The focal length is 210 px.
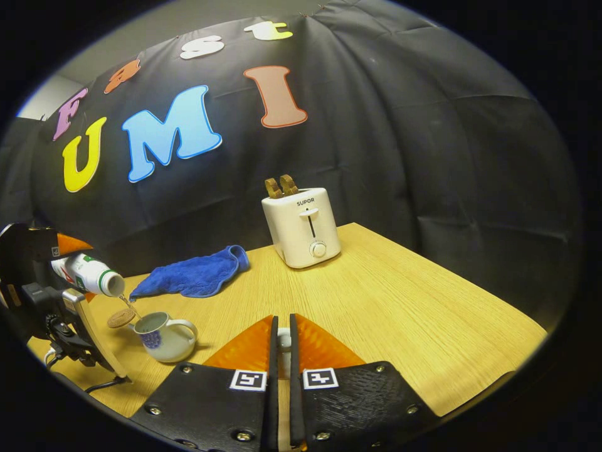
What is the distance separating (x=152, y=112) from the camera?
0.460 metres

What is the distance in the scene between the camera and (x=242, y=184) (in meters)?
0.598

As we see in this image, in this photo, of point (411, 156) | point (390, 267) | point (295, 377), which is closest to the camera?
point (295, 377)

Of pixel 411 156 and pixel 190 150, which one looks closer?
pixel 411 156

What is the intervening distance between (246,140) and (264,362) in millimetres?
642

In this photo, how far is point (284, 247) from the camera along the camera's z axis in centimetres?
40.2

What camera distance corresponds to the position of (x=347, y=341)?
177mm

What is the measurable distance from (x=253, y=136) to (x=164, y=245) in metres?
0.515

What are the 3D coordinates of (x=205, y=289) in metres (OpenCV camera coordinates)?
(-0.199, 0.152, 0.369)

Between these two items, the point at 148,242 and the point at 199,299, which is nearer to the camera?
the point at 199,299

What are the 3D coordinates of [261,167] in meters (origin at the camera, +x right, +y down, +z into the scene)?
(-0.120, -0.212, 0.602)

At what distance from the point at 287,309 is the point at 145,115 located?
82.9 centimetres

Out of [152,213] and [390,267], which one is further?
[152,213]

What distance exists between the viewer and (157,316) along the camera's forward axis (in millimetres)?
193

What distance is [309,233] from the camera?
0.386 metres

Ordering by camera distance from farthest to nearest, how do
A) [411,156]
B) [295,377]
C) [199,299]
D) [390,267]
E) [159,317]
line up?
[411,156]
[199,299]
[390,267]
[159,317]
[295,377]

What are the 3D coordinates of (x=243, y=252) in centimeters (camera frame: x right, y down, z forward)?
(-14.8, 7.6, 49.9)

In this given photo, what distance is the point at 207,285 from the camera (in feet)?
1.283

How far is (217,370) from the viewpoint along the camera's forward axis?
0.059 m

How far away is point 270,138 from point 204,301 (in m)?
0.558

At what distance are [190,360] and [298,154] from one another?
0.657m

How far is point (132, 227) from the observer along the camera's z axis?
53.0 cm

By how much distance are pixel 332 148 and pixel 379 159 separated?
0.173 meters
